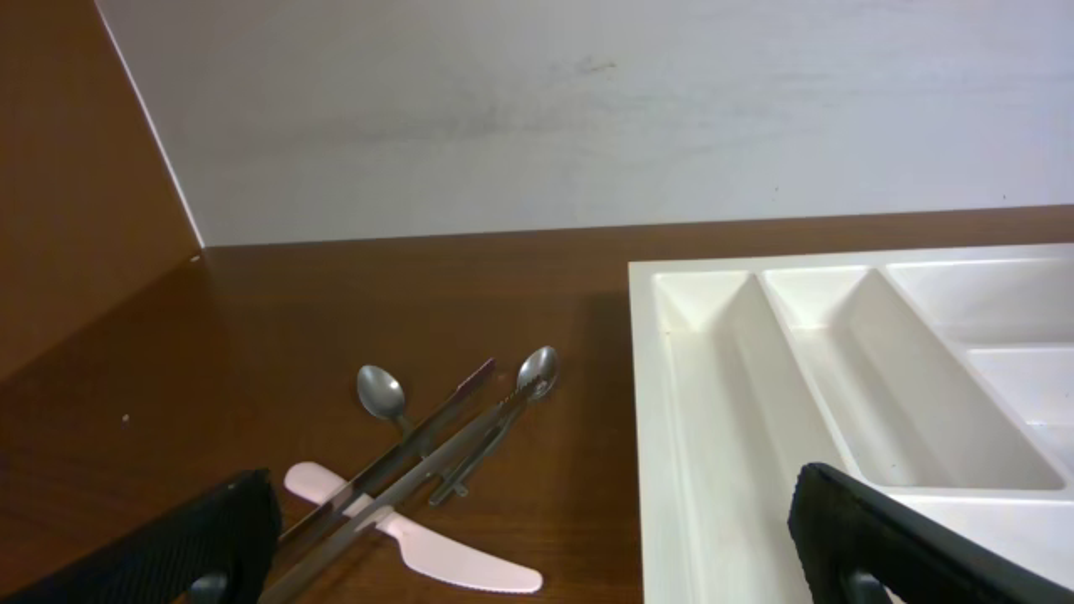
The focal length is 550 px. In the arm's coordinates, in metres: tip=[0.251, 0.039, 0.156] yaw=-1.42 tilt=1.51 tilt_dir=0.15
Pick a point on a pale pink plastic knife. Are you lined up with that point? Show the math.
Pale pink plastic knife: at (438, 556)
Spot straight below the gripper: below the picture
Error right in the picture: about -0.067 m
Error up in the picture: about 0.107 m
Picture right, in the arm's axes = (cos(yaw), sin(yaw)) = (cos(-1.42), sin(-1.42)) = (0.150, -0.989)
Picture up, in the arm's axes = (-sin(yaw), cos(yaw)) = (0.989, 0.150)
Move = error right * picture right + error up * picture up = -0.067 * (0.150, -0.989) + 0.107 * (0.989, 0.150) = (0.096, 0.082) m
New position = tip + move = (0.251, 0.039) + (0.096, 0.082) = (0.347, 0.121) m
Length of the move = sqrt(0.096^2 + 0.082^2) = 0.126 m
Lined up (within 0.02 m)? 0.126 >= 0.02, so no
